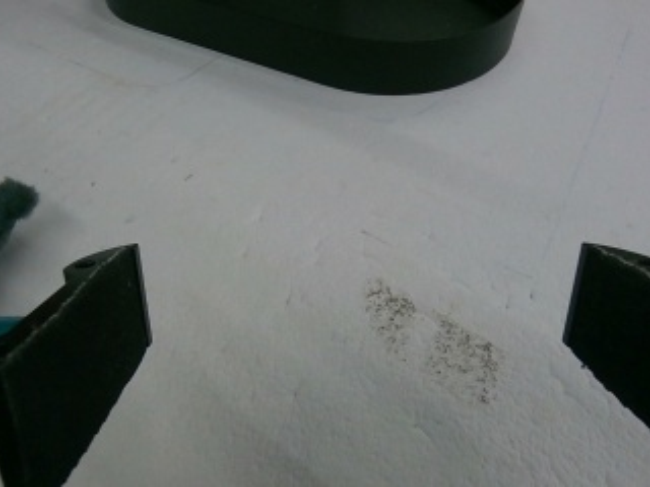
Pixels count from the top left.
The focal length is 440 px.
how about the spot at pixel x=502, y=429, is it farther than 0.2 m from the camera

nope

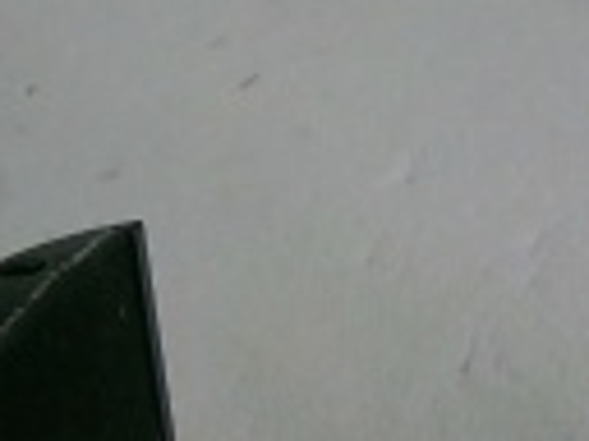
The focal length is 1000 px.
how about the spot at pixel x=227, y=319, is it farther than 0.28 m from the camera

nope

